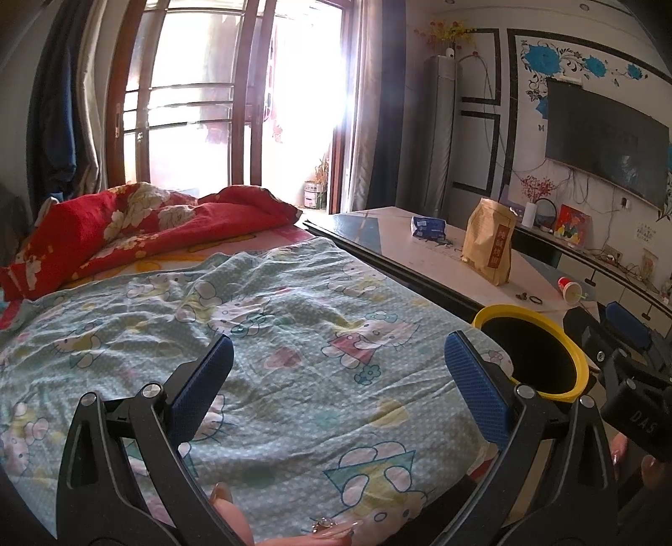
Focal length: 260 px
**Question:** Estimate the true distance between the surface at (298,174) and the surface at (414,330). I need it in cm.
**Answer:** about 284.7 cm

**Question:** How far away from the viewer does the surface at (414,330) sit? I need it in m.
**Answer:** about 0.313 m

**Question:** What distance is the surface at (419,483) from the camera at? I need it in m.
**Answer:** about 0.137 m

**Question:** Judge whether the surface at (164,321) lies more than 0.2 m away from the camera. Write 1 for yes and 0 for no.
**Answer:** 1

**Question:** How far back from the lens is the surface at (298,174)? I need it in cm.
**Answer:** about 285.7 cm

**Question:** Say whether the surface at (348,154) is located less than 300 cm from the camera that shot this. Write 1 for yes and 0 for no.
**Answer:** 1

